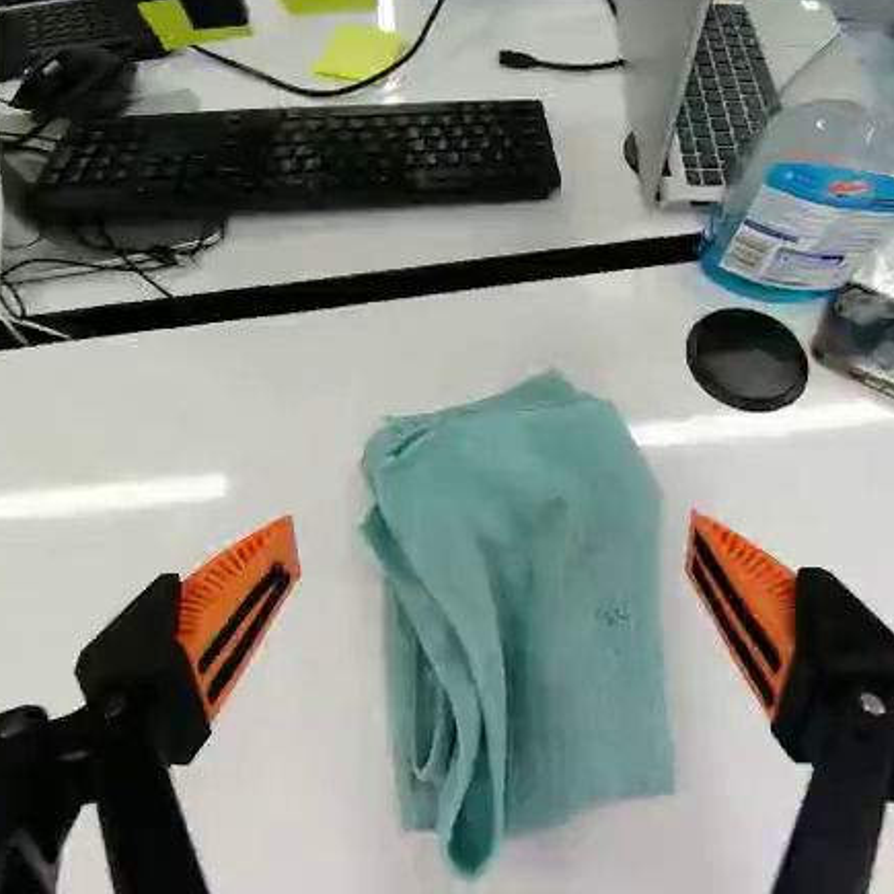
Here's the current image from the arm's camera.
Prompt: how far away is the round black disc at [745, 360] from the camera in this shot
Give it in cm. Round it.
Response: Approximately 37cm

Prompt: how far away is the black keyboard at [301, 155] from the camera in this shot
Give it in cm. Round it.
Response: Approximately 42cm

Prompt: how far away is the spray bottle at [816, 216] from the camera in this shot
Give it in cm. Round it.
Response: Approximately 31cm

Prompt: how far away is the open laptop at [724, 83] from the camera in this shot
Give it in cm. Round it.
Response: Approximately 47cm

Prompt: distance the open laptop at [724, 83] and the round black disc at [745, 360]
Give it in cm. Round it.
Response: Approximately 30cm

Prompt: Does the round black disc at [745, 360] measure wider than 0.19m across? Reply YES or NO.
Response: NO

